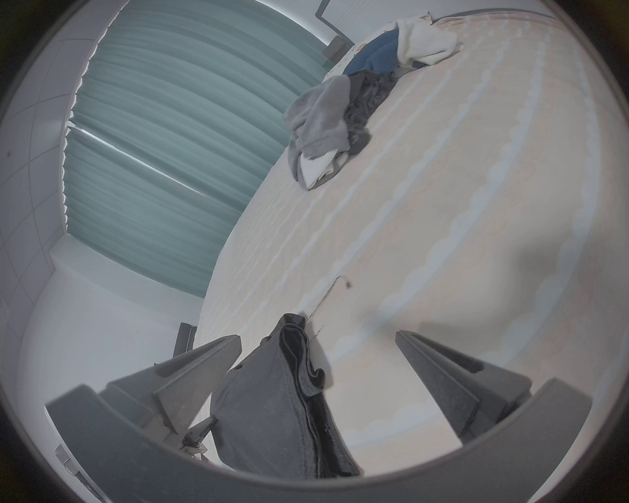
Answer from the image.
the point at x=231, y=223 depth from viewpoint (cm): 169.0
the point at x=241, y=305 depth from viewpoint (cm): 39.8
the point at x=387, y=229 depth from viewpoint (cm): 15.8
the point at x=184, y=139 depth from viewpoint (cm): 106.0
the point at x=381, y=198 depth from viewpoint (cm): 18.0
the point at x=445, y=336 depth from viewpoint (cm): 8.6
